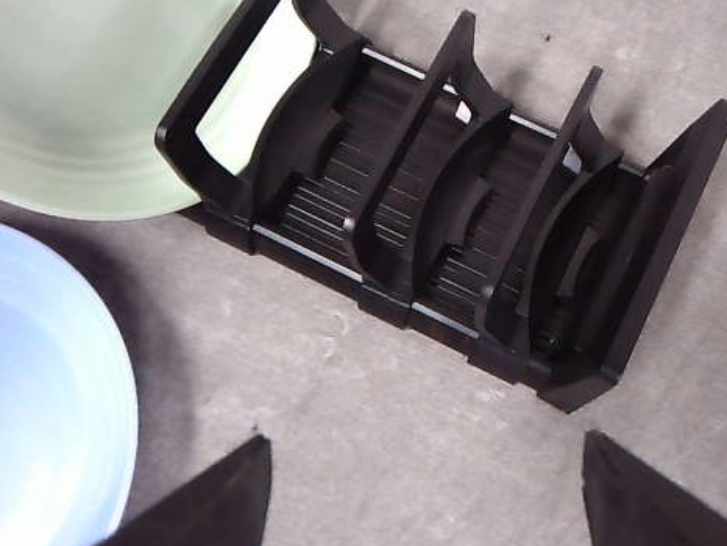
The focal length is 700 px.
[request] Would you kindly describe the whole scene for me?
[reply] A black slotted rack with upright dividers sits on a mottled grey surface. Two plates are partly in view on the left, a pale green one at the top and a light blue one below it. The dark tips of an open gripper show at the bottom edge.
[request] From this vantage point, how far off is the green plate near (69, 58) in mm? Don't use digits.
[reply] Two hundred ninety-three millimetres
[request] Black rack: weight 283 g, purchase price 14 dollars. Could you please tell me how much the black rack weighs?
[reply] The black rack weighs 283 g.
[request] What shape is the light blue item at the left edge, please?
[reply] It looks round, with a smoothly curved rim.
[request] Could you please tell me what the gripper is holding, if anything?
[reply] Nothing; it's empty.
